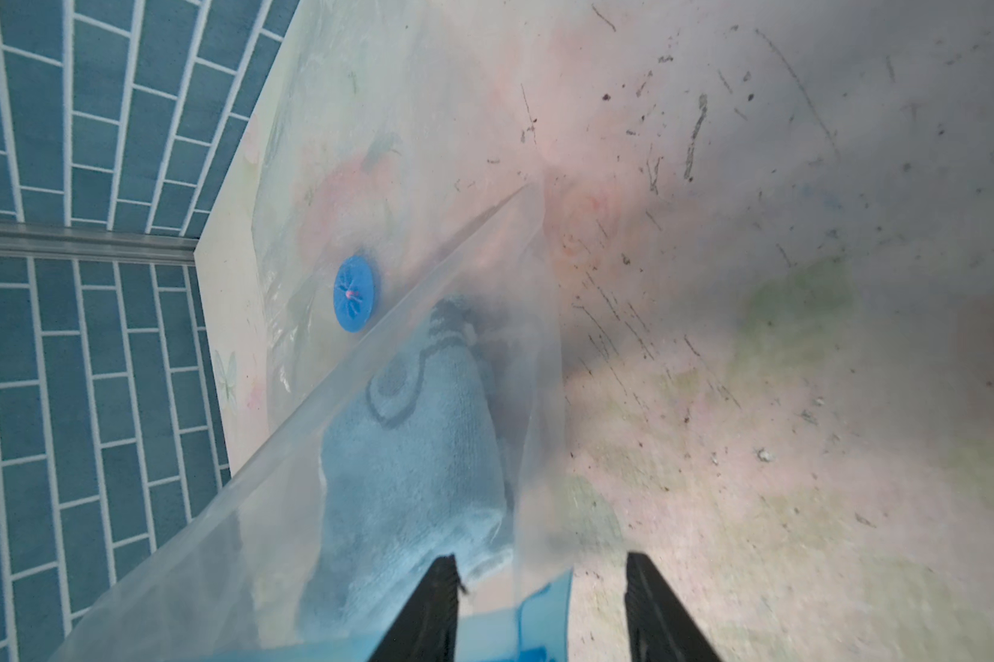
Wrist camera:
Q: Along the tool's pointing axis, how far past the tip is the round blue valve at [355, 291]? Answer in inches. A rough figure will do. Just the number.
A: 9
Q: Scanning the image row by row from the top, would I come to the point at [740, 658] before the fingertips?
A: no
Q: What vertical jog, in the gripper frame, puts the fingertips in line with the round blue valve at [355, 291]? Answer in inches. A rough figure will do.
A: 1 down
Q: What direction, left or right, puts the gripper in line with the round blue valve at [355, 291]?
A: left
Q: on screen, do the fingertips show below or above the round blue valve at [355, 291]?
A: below
